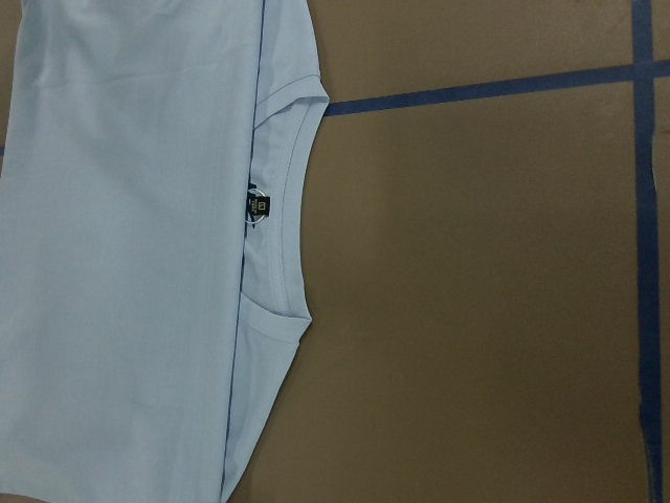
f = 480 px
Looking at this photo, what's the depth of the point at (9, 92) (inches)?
20.3 in

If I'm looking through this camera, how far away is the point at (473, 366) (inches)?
11.1 in

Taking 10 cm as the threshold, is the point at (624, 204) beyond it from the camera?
yes

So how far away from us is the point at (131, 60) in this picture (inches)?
17.6 in

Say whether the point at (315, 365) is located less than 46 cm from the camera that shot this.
yes

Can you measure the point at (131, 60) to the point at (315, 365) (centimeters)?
33.2 cm

